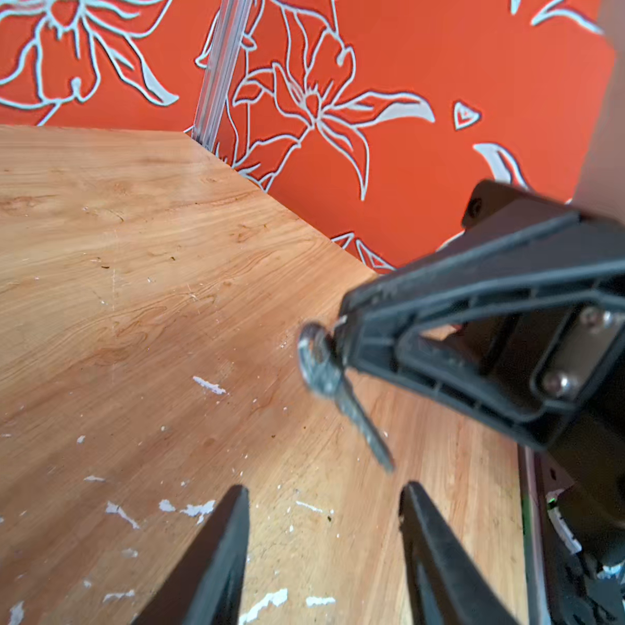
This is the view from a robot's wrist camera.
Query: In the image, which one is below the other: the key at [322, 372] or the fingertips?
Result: The fingertips
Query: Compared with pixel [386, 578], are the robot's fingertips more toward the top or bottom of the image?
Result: Top
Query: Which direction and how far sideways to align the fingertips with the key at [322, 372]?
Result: Right by 0.1 cm
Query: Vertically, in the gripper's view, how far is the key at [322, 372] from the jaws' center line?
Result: Up by 3.6 cm
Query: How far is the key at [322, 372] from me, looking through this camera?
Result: Around 8.3 cm
